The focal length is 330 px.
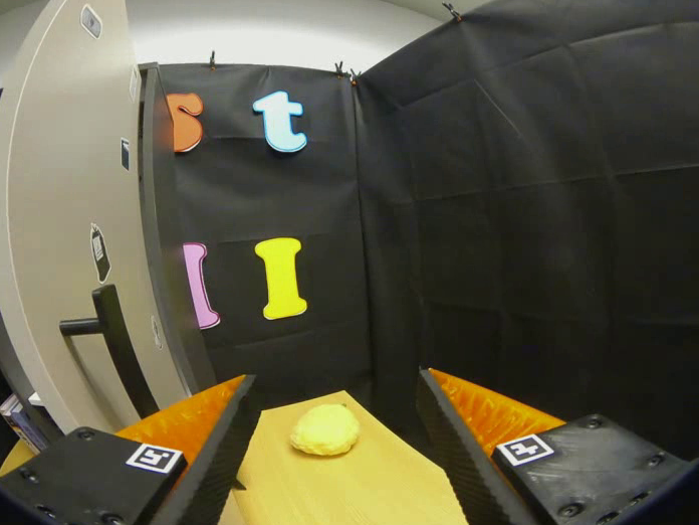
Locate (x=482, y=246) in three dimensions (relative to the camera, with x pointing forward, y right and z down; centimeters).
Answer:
(66.7, 29.4, -3.4)

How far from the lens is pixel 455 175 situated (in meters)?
0.698

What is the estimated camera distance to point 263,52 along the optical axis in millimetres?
852

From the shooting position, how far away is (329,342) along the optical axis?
97.4 cm

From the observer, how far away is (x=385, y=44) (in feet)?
3.595

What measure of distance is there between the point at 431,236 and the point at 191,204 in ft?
2.082

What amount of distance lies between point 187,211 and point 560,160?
874 millimetres

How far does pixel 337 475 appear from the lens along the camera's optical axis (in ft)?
1.591

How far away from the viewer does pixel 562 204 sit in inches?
19.39

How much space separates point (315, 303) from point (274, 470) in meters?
0.559

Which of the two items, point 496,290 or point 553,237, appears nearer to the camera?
point 553,237

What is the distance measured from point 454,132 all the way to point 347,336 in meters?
0.737

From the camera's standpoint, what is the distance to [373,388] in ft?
3.463

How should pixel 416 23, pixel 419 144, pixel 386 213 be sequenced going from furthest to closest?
pixel 416 23
pixel 386 213
pixel 419 144

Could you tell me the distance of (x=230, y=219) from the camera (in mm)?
822

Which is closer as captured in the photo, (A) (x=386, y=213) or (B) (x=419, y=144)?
(B) (x=419, y=144)

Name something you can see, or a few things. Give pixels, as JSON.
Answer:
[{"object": "desk", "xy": [329, 506]}, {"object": "door", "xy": [63, 194]}]

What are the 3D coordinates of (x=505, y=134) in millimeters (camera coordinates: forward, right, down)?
(558, 328, -289)
